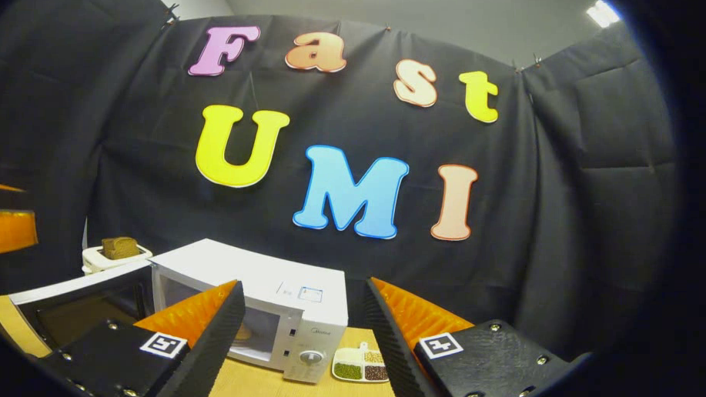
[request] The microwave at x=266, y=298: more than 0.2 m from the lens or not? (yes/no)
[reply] yes
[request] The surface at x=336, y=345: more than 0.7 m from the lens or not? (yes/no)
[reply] no
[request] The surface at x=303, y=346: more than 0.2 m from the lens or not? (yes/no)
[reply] yes
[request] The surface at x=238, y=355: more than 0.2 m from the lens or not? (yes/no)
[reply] yes
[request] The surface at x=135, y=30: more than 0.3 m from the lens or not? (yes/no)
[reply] yes
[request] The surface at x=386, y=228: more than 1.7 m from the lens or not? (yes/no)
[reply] no
